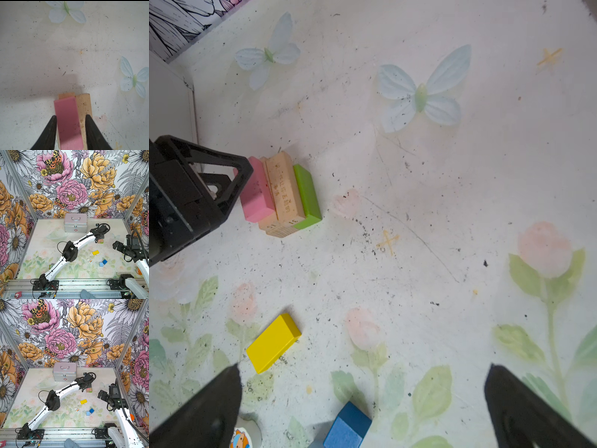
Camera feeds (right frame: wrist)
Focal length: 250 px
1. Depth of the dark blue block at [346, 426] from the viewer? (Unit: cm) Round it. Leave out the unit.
23
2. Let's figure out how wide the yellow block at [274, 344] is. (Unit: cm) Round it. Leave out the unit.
3
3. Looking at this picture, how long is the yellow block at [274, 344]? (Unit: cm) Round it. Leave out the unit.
6
